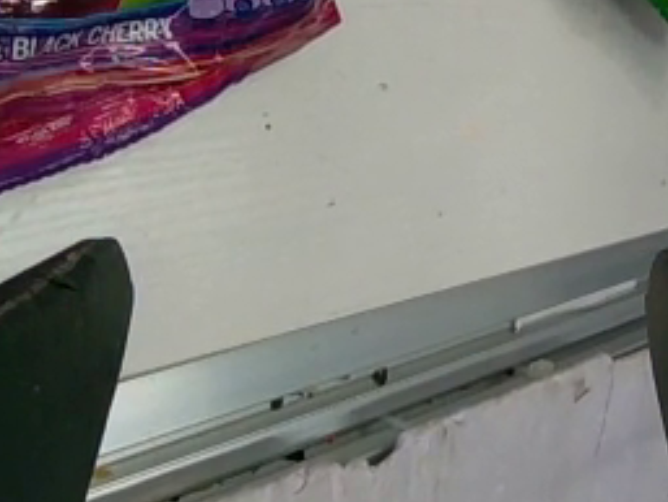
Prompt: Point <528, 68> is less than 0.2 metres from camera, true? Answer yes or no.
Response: no

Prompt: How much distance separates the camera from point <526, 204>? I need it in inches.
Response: 13.9 inches

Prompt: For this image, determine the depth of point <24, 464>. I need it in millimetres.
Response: 119 millimetres

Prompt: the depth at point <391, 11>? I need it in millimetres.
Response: 297 millimetres

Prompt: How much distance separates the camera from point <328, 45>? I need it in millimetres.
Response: 286 millimetres

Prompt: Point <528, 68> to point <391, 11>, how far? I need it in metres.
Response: 0.065 metres

